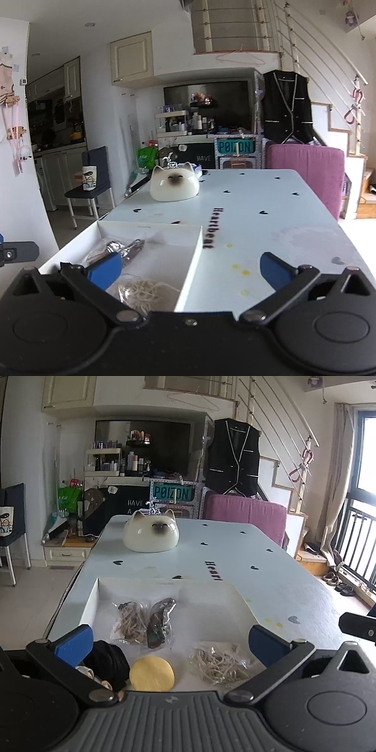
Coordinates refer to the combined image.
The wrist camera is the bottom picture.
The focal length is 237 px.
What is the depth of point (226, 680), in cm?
27.9
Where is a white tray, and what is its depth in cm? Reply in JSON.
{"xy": [90, 609], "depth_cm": 37.8}
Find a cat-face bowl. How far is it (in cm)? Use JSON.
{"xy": [151, 534], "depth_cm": 67.5}
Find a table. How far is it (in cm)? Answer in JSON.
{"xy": [281, 593], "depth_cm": 54.4}
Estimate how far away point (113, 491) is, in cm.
192.6
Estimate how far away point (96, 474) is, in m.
1.859
